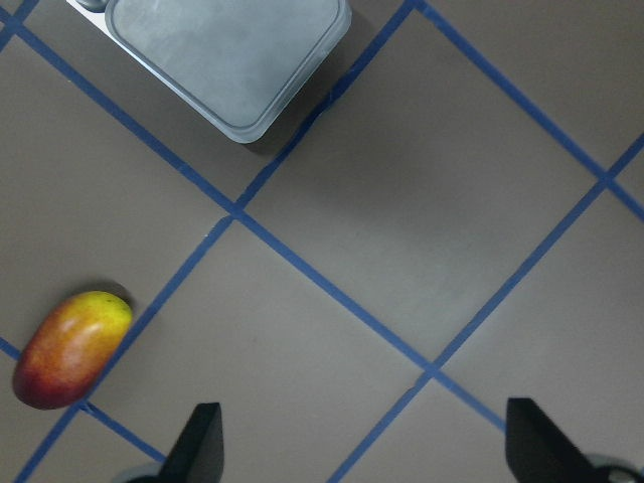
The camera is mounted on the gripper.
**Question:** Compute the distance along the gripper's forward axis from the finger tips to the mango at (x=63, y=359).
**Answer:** Around 21.4 centimetres

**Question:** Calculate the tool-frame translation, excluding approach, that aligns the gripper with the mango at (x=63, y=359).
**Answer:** Left 22.8 centimetres, down 6.3 centimetres

